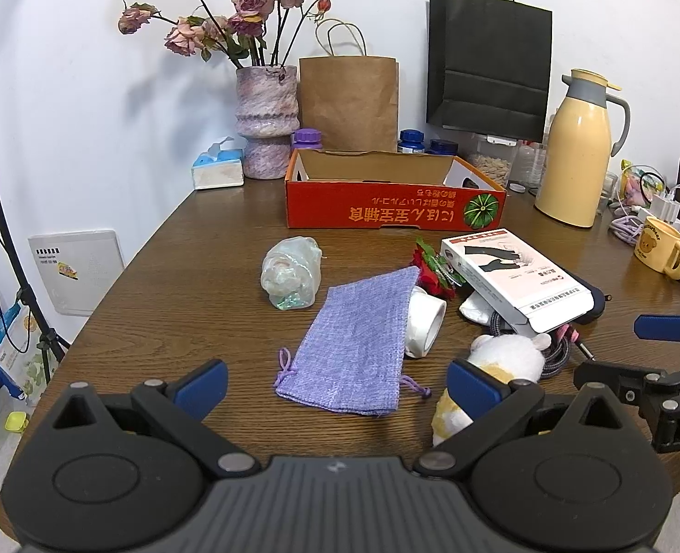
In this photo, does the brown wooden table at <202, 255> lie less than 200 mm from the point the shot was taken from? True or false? False
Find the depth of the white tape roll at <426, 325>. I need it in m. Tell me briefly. The white tape roll at <426, 325> sits 0.253 m from the camera.
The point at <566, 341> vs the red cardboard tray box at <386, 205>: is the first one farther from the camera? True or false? False
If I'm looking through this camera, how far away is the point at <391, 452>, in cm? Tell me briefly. From where the picture was taken, the point at <391, 452> is about 20.3 cm away.
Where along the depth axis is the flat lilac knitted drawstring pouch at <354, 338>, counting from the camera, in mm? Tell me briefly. The flat lilac knitted drawstring pouch at <354, 338> appears at a camera distance of 279 mm.
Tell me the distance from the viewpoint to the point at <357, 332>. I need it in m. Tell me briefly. Along the camera's viewing axis, the point at <357, 332> is 0.283 m out.
